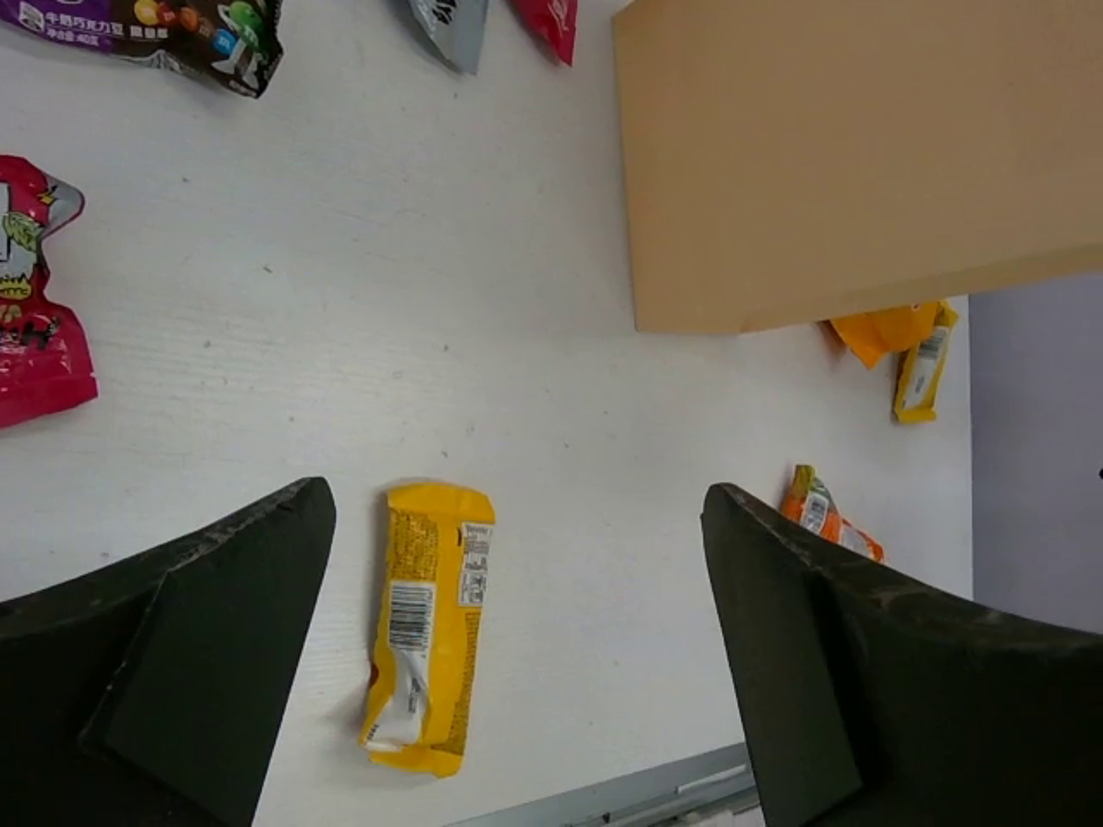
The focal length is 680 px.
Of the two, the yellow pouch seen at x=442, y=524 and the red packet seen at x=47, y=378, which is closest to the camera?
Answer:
the red packet
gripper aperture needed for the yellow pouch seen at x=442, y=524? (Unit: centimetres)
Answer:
4.7 cm
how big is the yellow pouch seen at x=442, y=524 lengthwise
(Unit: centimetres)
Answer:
13.1 cm
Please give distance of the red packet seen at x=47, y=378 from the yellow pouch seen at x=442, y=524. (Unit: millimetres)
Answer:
170 mm
